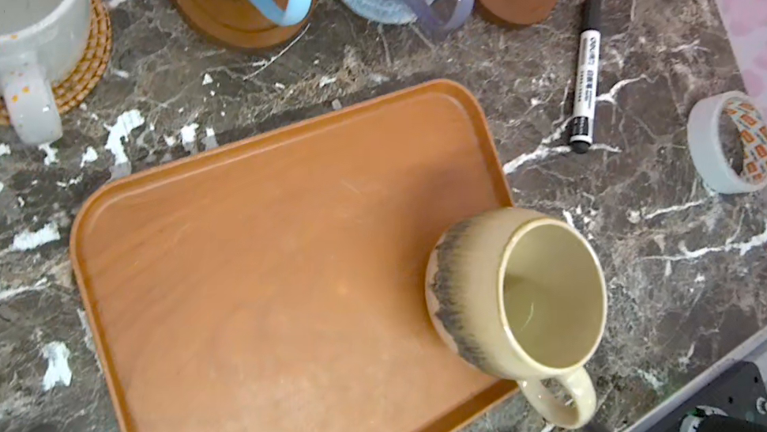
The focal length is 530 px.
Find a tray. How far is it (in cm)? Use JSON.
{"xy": [288, 380], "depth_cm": 33.8}
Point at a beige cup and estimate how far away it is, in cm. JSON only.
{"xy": [525, 315], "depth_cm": 36.0}
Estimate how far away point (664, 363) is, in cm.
46.0
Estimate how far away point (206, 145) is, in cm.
34.9
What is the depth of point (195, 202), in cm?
33.6
